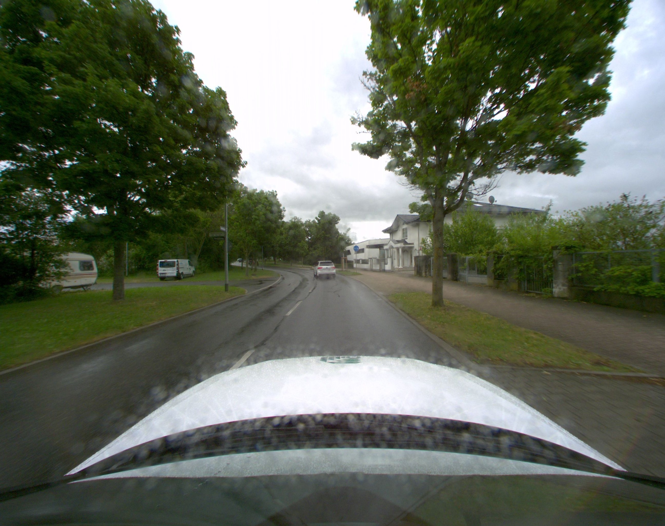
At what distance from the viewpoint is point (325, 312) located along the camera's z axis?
757 centimetres

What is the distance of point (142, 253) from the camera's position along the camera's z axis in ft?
92.8

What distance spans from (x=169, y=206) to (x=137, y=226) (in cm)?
154

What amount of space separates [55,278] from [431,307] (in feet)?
53.2

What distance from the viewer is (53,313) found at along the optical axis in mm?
6913

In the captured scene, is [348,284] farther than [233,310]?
Yes

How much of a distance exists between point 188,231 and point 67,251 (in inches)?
235

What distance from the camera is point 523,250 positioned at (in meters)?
9.54

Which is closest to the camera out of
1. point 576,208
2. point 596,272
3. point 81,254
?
point 596,272

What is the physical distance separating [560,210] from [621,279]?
28.4 ft

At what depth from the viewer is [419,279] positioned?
52.6 ft

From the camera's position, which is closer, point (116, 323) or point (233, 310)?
point (116, 323)

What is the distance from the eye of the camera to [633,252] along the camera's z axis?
6.88 meters

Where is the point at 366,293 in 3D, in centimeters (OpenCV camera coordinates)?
(135, 146, 1141)

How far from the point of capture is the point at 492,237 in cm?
1734

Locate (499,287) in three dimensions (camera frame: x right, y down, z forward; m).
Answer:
(7.01, 1.08, 10.71)

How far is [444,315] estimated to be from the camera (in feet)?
20.0

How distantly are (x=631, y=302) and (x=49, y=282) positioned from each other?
20716 millimetres

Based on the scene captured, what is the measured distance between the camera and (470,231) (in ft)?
59.3

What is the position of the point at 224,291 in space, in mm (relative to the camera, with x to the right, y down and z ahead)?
(-5811, 1542, 12844)

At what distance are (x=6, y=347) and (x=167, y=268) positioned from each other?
2157cm

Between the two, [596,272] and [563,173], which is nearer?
[563,173]

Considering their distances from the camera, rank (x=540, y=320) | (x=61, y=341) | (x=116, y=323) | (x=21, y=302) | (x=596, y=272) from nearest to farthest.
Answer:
(x=61, y=341)
(x=540, y=320)
(x=116, y=323)
(x=596, y=272)
(x=21, y=302)
